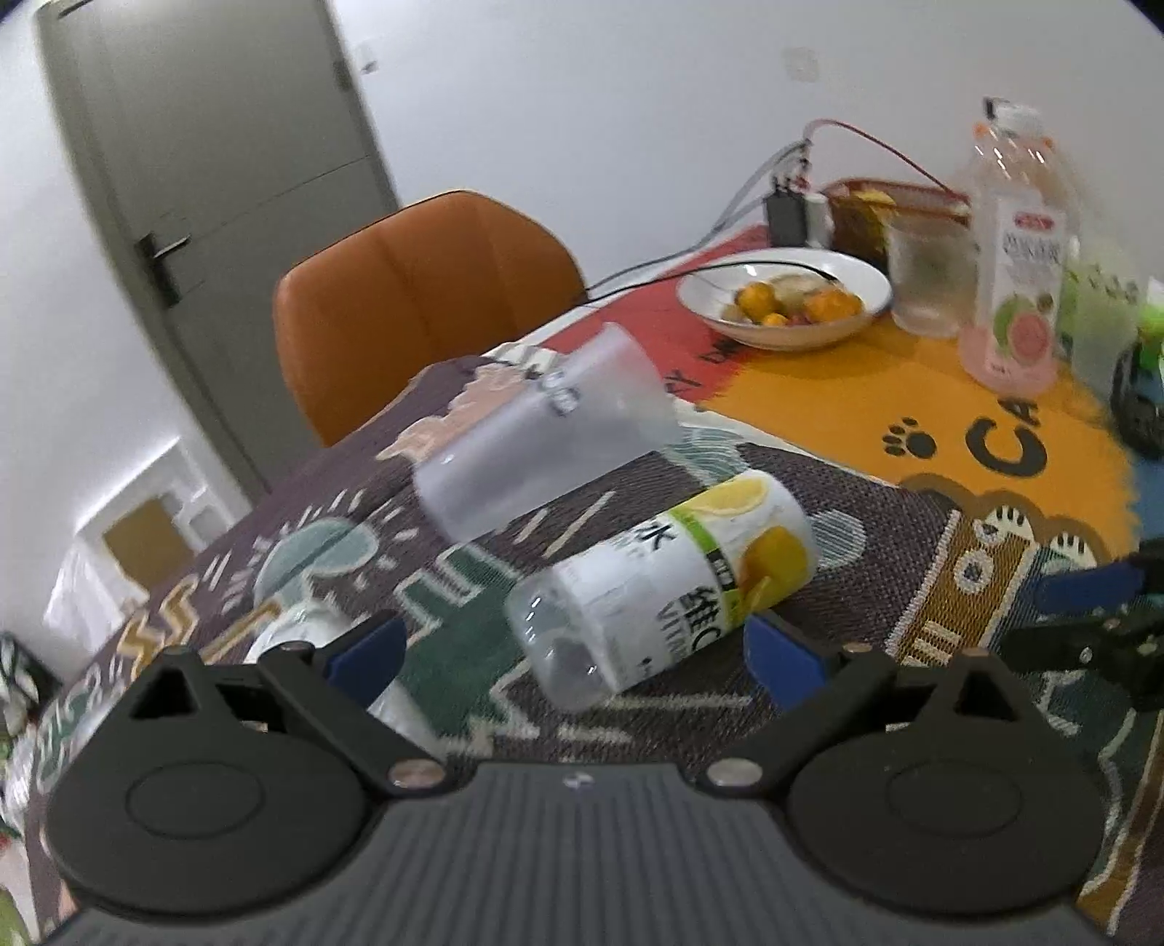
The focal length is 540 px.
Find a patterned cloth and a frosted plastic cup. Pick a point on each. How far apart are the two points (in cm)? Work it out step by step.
Patterned cloth: at (923, 579), depth: about 22.3 cm
Frosted plastic cup: at (600, 412), depth: about 29.8 cm
Gap across the image: about 17.9 cm
Depth gap = 29.8 - 22.3 = 7.5 cm
Total distance = sqrt(gap across the image^2 + depth gap^2) = sqrt(17.9^2 + 7.5^2) = 19.4 cm
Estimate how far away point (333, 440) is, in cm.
61.7
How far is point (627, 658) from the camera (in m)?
0.197
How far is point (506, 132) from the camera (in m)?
1.006
